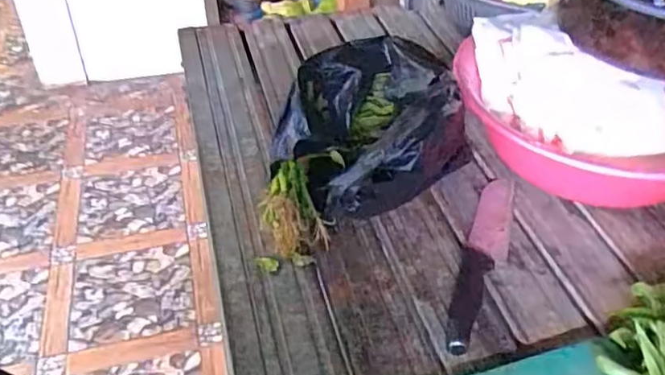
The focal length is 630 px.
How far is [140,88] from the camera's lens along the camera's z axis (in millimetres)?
2420

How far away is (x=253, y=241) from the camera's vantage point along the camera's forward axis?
26.91 inches

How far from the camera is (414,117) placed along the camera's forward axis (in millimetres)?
639

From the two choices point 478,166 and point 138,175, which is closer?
point 478,166

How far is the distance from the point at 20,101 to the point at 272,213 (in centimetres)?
196.7

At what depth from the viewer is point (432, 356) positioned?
0.592 metres

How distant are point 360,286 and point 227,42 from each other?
527 mm

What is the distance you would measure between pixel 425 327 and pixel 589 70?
380 mm

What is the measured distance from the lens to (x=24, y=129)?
7.254 feet

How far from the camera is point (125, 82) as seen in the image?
95.26 inches

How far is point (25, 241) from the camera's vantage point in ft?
6.223

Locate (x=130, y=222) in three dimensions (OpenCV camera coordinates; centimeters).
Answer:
(-60.9, 10.4, 194.1)

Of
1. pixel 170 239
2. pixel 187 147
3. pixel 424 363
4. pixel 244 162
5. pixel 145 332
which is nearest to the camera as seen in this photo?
pixel 424 363

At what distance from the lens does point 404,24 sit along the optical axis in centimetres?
107.8

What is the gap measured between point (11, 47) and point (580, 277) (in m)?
2.467

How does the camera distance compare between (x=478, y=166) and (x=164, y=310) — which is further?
(x=164, y=310)

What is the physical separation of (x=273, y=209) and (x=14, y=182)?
5.476 ft

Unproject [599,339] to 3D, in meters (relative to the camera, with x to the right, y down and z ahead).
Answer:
(0.242, 0.137, 0.576)

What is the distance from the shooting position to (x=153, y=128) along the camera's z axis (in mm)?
2238

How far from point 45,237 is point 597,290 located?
168.2 centimetres

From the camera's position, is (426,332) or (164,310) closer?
(426,332)

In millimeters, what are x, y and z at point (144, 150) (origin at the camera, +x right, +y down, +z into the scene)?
(-639, -126, 2172)

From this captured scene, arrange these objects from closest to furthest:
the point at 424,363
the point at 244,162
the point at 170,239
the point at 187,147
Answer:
the point at 424,363 < the point at 244,162 < the point at 170,239 < the point at 187,147
